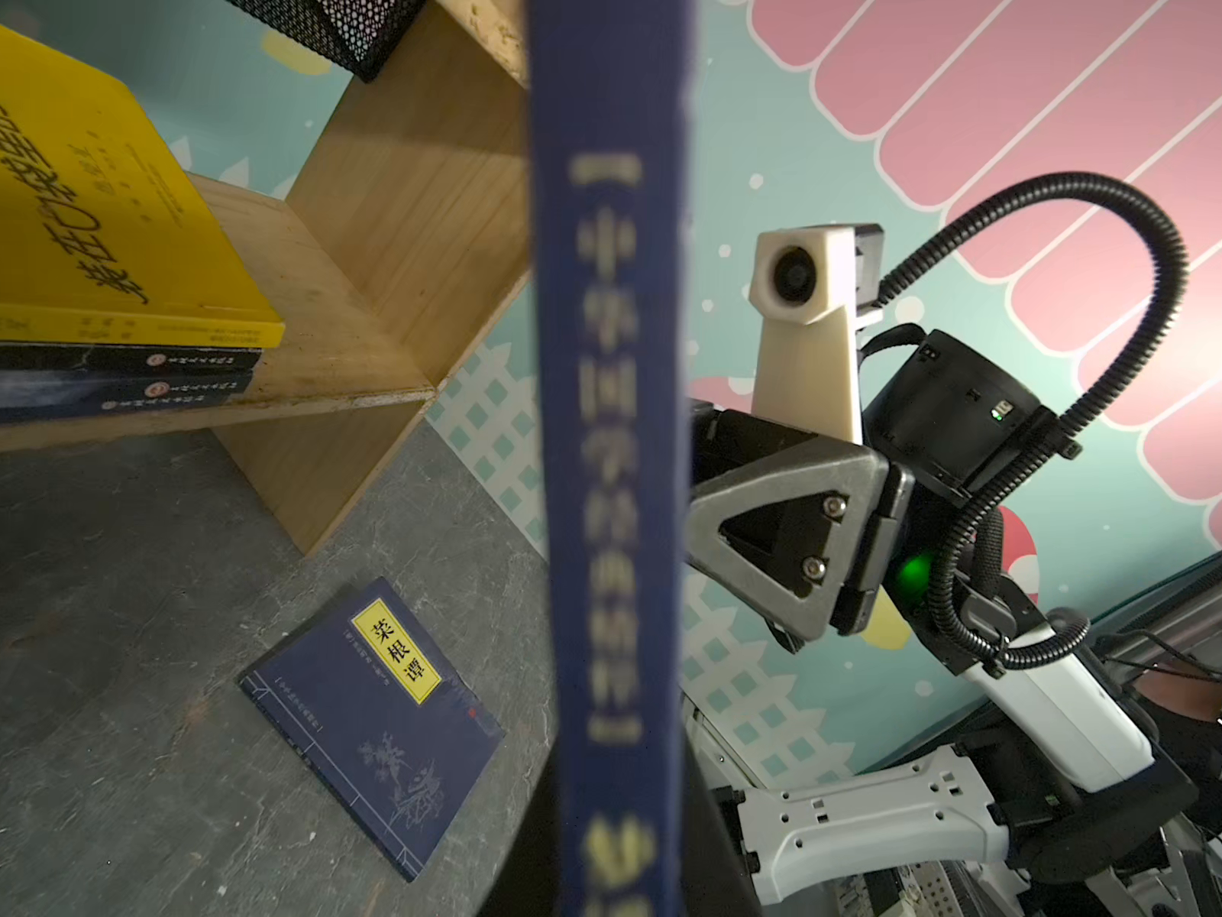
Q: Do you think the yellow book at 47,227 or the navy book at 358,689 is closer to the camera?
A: the yellow book
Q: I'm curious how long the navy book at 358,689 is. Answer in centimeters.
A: 18.7 cm
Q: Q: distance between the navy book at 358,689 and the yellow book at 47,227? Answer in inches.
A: 14.0 in
